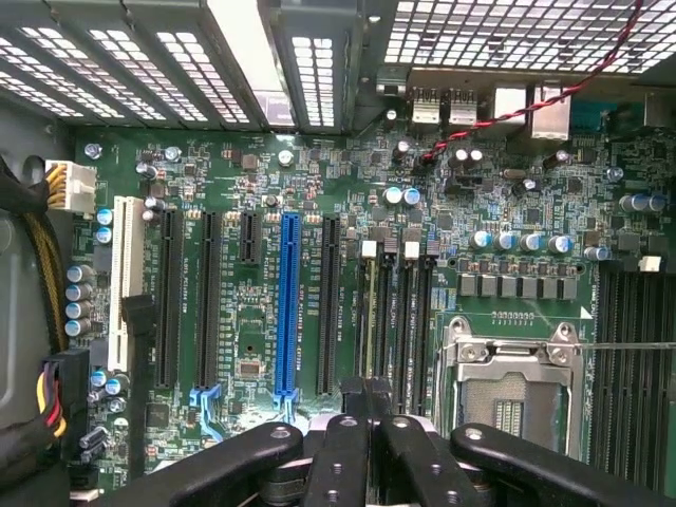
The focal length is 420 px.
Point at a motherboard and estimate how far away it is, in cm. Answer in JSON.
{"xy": [303, 264], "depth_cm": 21.6}
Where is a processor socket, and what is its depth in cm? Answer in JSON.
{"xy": [514, 386], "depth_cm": 21.3}
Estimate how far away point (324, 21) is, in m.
0.11
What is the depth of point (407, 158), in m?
0.22
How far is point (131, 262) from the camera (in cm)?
20.4
